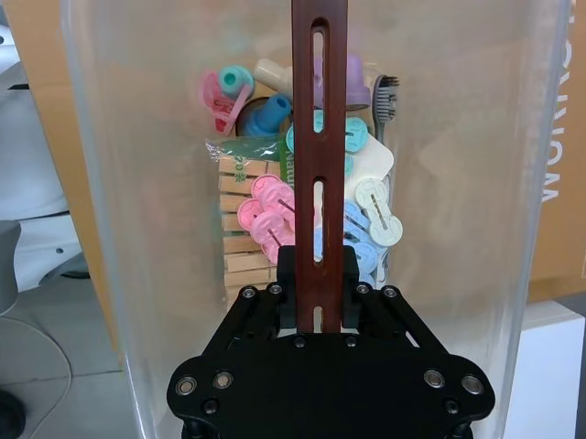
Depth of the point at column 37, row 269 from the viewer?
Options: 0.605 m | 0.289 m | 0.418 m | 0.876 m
0.605 m
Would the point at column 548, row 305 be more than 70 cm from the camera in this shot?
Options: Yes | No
No
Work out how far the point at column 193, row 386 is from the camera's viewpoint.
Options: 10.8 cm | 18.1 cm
10.8 cm
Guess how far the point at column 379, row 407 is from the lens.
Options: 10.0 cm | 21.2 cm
10.0 cm
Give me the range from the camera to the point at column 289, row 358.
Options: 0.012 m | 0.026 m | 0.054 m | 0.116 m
0.116 m
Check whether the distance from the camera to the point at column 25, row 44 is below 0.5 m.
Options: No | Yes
Yes
